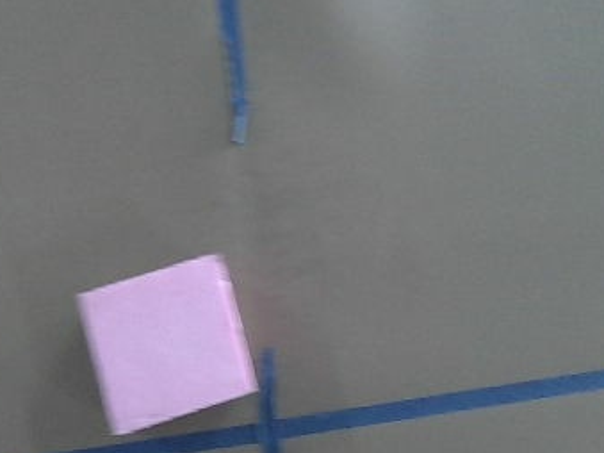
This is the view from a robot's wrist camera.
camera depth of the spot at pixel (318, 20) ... 437 mm
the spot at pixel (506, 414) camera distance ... 414 mm
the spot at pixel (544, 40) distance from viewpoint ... 452 mm
